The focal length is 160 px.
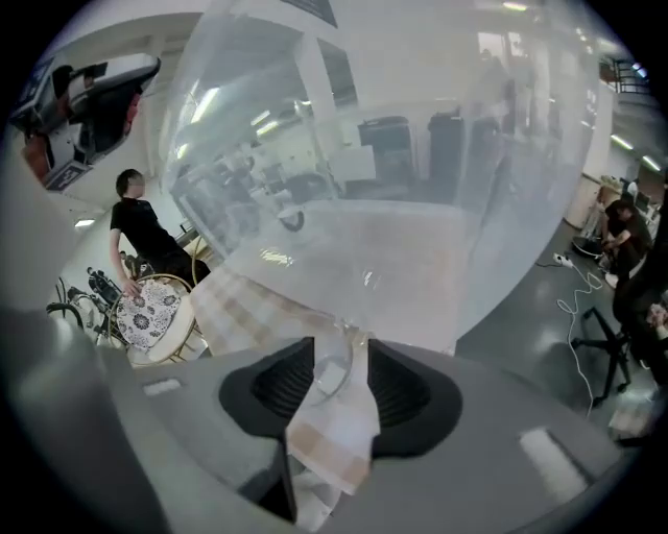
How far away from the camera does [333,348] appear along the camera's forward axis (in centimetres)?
21.1

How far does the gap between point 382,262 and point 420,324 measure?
141 millimetres

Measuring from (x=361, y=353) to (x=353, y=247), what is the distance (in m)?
0.228

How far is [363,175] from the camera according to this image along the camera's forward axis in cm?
42.3

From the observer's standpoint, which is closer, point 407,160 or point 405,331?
point 405,331

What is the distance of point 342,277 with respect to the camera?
0.304 meters

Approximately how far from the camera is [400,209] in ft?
1.438

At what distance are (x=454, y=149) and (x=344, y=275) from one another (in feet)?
1.241

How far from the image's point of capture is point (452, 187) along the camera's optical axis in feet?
1.081

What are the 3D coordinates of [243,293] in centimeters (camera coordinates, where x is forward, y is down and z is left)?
(35.1, 7.6, 23.3)

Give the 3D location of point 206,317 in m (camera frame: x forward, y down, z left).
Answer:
(0.312, 0.136, 0.328)

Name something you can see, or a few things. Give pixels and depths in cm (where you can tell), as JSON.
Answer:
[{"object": "bin wall", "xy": [397, 208], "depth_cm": 44.8}, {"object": "clear cup", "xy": [326, 368]}]

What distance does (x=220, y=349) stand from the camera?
24.7 cm

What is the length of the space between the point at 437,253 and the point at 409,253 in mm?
56

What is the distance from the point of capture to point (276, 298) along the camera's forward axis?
12.41 inches

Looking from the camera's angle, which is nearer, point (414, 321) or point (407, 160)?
point (414, 321)

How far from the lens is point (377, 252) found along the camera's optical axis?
328mm

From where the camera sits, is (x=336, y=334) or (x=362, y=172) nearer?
(x=336, y=334)
